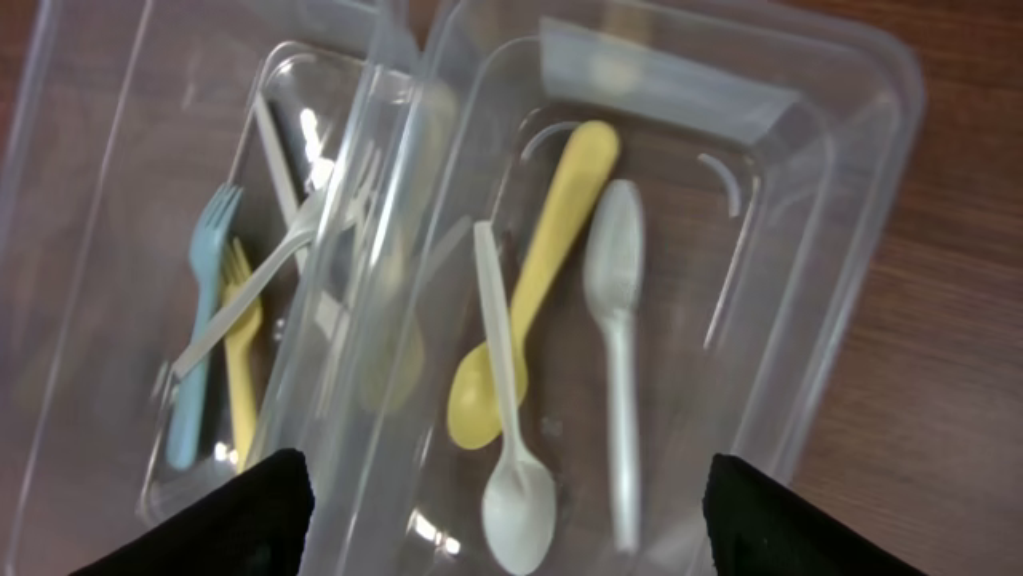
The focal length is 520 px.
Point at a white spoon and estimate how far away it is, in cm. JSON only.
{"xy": [613, 269], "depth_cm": 23.1}
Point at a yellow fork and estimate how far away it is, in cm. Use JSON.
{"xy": [235, 271], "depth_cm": 27.0}
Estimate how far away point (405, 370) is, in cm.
26.4
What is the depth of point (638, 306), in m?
0.241
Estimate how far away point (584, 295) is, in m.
0.245
